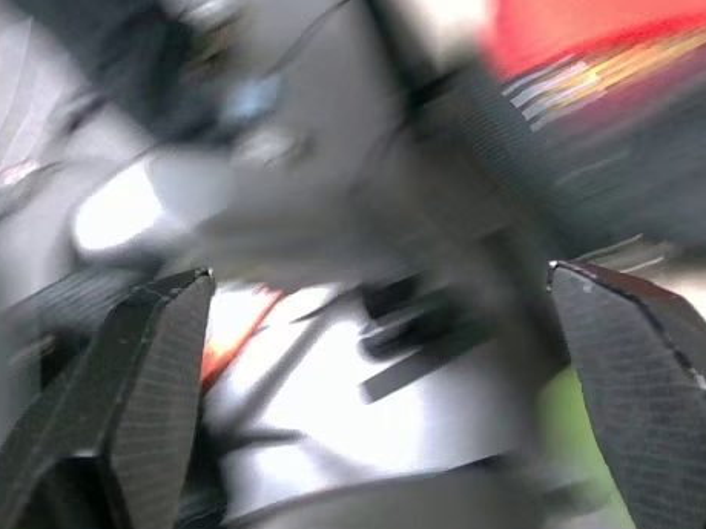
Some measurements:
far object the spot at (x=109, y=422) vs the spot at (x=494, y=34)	the spot at (x=494, y=34)
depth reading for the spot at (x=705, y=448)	2.7 inches
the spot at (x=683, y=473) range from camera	2.9 inches
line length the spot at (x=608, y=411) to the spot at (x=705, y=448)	0.9 inches
